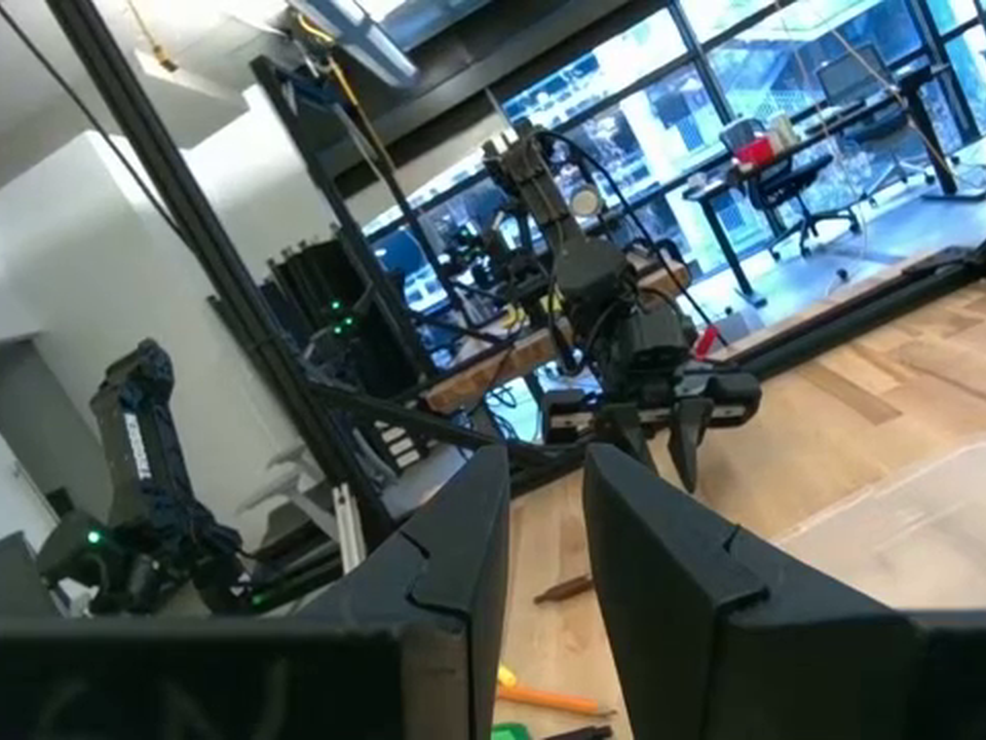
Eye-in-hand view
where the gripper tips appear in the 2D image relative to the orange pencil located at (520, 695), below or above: Above.
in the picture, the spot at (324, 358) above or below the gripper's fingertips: Above.
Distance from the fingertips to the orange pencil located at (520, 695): 38.7 cm.
